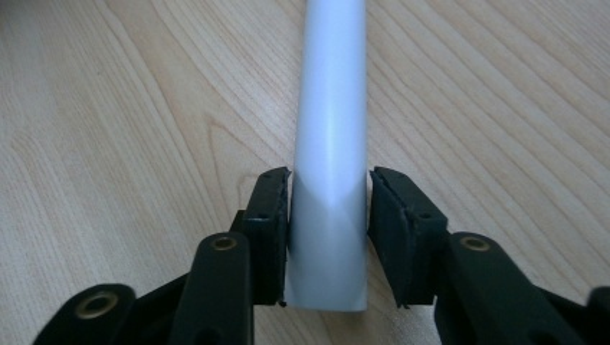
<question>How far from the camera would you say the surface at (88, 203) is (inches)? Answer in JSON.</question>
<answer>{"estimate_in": 4.9}</answer>
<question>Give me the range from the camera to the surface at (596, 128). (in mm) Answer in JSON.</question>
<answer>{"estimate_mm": 118}</answer>
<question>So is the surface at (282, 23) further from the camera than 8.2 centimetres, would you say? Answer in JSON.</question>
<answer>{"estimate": true}</answer>
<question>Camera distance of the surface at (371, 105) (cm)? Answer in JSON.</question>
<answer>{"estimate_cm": 12.7}</answer>
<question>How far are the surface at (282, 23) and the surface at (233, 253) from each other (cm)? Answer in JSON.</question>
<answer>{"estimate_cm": 11.5}</answer>
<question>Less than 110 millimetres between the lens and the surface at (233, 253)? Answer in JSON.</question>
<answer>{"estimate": true}</answer>
